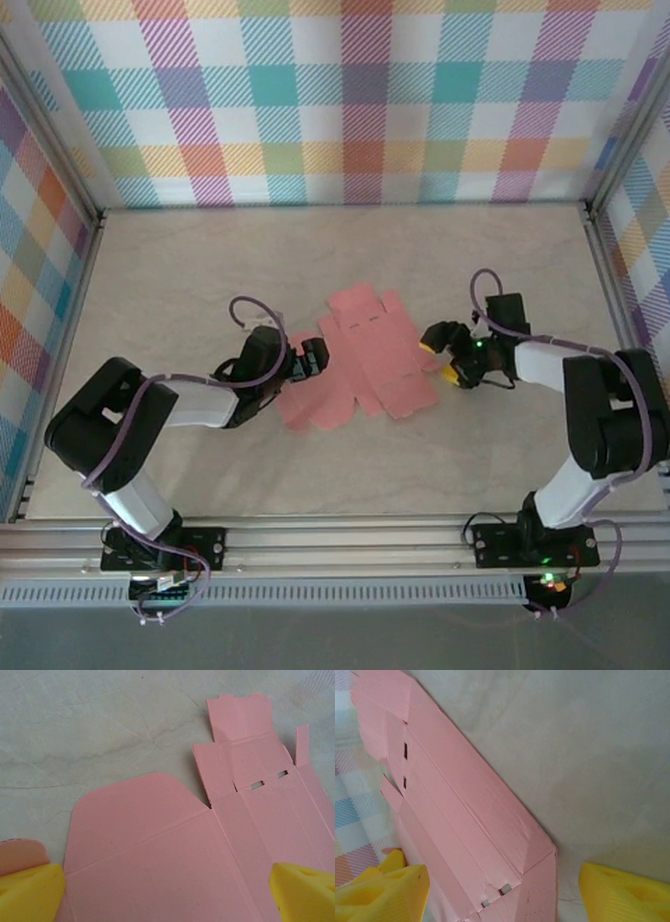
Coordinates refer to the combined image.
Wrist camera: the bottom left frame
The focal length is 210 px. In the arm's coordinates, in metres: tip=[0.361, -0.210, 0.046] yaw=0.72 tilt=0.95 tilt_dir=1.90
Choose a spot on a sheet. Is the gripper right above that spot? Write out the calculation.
Sheet: at (172, 864)
Where the gripper would land: (143, 876)
Error right in the picture: about 0.019 m
Error up in the picture: about 0.008 m
Picture right, in the arm's axes = (cos(yaw), sin(yaw)) = (cos(0.72), sin(0.72)) = (0.752, 0.659)
Picture up, in the arm's axes = (-sin(yaw), cos(yaw)) = (-0.659, 0.752)
Move = error right * picture right + error up * picture up = 0.019 * (0.752, 0.659) + 0.008 * (-0.659, 0.752) = (0.009, 0.019) m
Goal = tip + move = (0.361, -0.210) + (0.009, 0.019) = (0.370, -0.191) m
Length of the move = sqrt(0.009^2 + 0.019^2) = 0.021 m
Lined up (within 0.02 m)? 0.021 >= 0.02, so no
